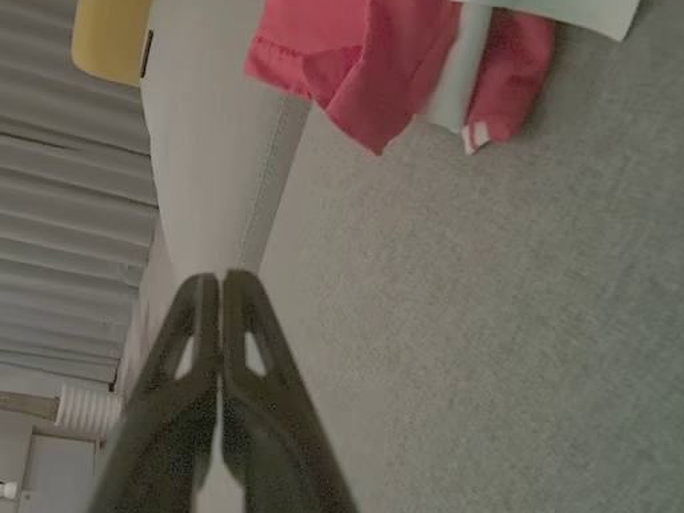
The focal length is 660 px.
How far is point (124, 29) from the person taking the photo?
2733 millimetres

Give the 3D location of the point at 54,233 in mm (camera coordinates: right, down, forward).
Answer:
(-1779, -139, 3840)

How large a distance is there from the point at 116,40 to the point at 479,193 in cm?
288.7

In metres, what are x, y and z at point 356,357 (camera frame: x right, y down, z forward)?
(0.005, 0.041, 0.273)

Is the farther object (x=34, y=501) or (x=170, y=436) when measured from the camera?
(x=34, y=501)

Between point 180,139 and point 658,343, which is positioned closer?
point 658,343

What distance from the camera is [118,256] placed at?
4.023 metres

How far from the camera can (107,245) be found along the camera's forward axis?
397.4 cm

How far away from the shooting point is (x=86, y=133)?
367.7cm

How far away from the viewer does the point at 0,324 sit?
395.5 cm

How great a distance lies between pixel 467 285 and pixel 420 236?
35mm

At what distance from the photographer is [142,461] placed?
0.221 ft

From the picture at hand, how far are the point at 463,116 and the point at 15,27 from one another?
3.827 metres

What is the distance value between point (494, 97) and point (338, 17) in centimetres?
7.6

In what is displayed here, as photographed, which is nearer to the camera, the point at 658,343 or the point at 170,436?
the point at 170,436

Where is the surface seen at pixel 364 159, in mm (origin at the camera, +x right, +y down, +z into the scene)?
(10, -45, 309)

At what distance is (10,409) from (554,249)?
391.1 cm

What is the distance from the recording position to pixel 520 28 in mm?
202

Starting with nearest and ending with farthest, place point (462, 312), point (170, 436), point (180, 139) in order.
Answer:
point (170, 436) → point (462, 312) → point (180, 139)

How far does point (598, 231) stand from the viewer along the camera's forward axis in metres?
0.181

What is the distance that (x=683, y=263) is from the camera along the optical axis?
0.160 meters

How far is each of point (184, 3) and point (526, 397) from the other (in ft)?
4.620

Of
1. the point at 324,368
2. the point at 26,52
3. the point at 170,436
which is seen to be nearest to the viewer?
the point at 170,436
